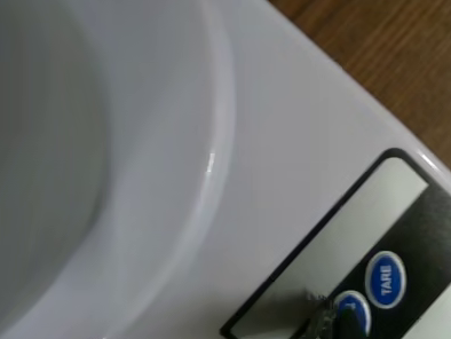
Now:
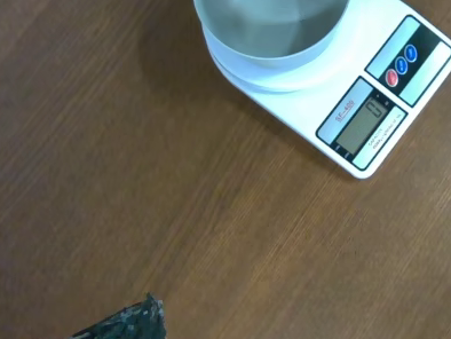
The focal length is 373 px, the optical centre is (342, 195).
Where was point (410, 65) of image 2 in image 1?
[380, 320]
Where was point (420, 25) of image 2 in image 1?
[427, 189]
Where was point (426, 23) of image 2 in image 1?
[446, 180]
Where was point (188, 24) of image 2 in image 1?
out of view
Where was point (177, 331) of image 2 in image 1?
out of view
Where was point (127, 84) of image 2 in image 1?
out of view
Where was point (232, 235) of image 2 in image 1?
out of view
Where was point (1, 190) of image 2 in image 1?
out of view
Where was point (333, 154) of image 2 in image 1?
out of view
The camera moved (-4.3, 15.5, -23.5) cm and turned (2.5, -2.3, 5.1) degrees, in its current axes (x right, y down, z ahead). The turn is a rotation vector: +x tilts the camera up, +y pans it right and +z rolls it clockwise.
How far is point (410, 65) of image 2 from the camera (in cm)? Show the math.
In image 1: (380, 320)
Lens distortion: small
Without the rotation = (380, 320) rotated by (-2.5, 2.3, -5.1) degrees = (408, 334)
Shift in y = 334 - 65 = 269 px
Pixels from centre = 334 - 195 = 139 px
Depth = (focal length · move down - pixels from centre · move ahead) / shift = (373 · 15.5 - 139 · (-23.5)) / 269 = (5781.5 - (-3266.5)) / 269 = 9048 / 269 = 33.6 cm
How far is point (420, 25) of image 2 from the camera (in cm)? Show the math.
In image 1: (427, 189)
Lens distortion: small
Without the rotation = (427, 189) rotated by (-2.5, 2.3, -5.1) degrees = (443, 197)
Shift in y = 197 - 25 = 172 px
Pixels from centre = 197 - 195 = 2 px
Depth = (focal length · move down - pixels from centre · move ahead) / shift = (373 · 15.5 - 2 · (-23.5)) / 172 = (5781.5 - (-47)) / 172 = 5828.5 / 172 = 33.9 cm
